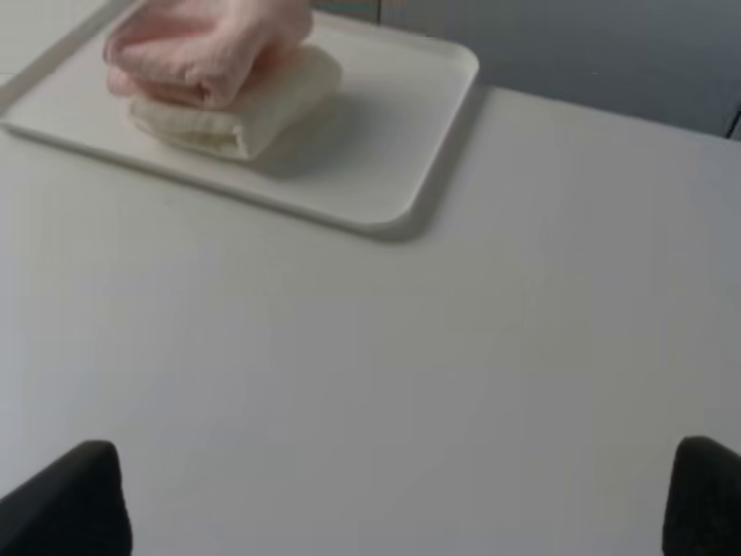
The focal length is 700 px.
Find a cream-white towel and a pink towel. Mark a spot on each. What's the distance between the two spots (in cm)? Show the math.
Cream-white towel: at (237, 132), depth ≈ 52.8 cm
Pink towel: at (191, 52), depth ≈ 50.9 cm
Offset across the image ≈ 6.1 cm
Depth offset = 52.8 - 50.9 = 1.9 cm
Distance = sqrt(offset across the image^2 + depth offset^2) = sqrt(6.1^2 + 1.9^2) = 6.4 cm
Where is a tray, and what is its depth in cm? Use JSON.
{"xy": [351, 167], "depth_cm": 56.4}
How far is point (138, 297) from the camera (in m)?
0.467
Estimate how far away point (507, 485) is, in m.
0.387
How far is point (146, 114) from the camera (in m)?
0.547
